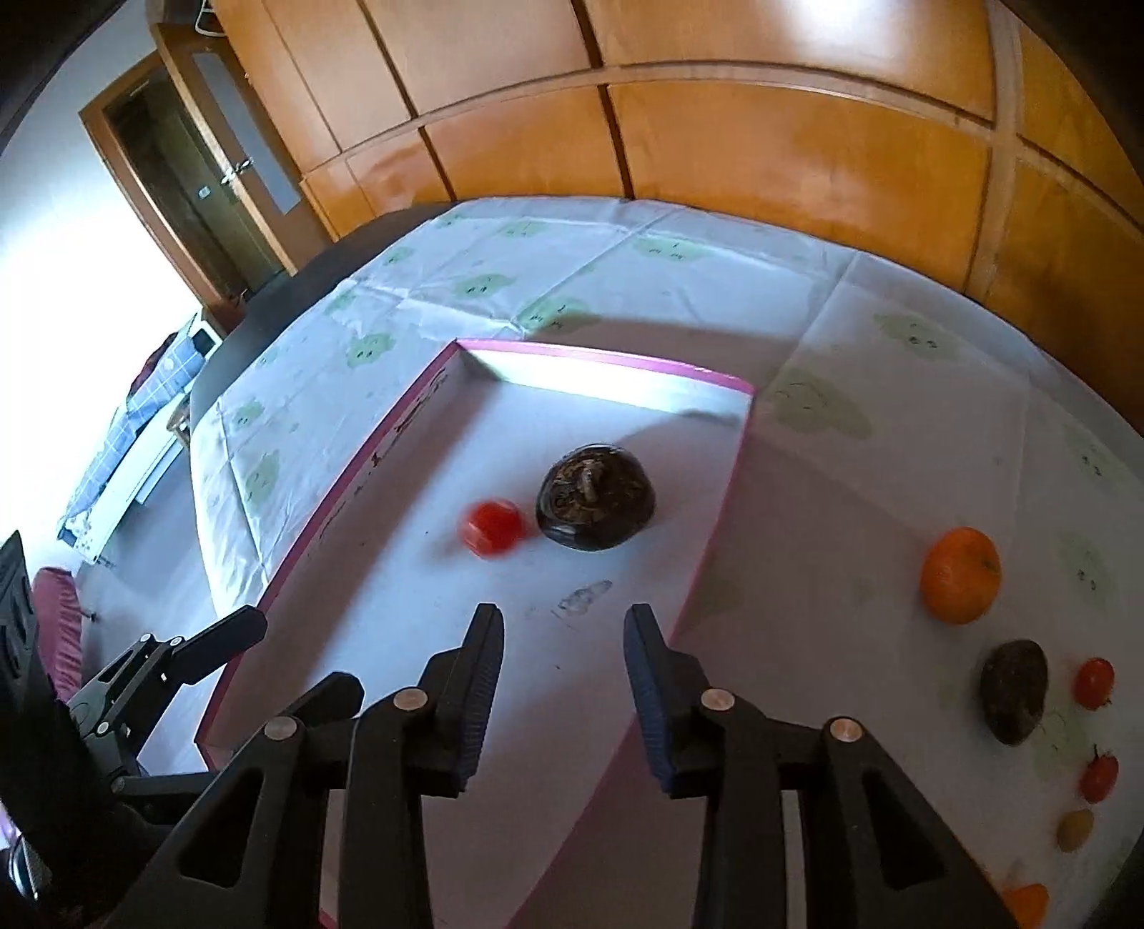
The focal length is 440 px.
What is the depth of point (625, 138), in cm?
34.8
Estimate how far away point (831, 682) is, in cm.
13.6
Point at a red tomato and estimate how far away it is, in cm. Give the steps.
Location: (492, 526)
Edge pixels: (464, 543), (520, 512)
Apparent span = √((520 − 464)² + (543 − 512)²) = 64 px
True span ≈ 2.9 cm
Distance from the camera = focal length × true span / apparent span = 440 × 2.9 / 64 = 19.9 cm
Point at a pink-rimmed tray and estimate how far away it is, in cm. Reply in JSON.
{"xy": [679, 494], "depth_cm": 19.3}
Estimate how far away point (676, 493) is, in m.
0.193
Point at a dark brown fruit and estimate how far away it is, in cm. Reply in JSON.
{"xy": [595, 495], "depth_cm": 17.3}
